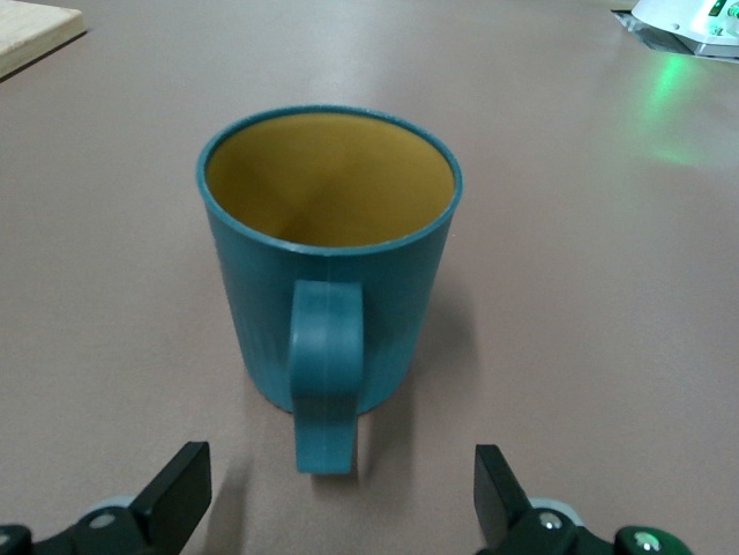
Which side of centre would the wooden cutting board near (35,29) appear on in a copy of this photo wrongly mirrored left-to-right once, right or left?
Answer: Right.
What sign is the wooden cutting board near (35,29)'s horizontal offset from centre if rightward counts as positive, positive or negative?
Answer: Negative.
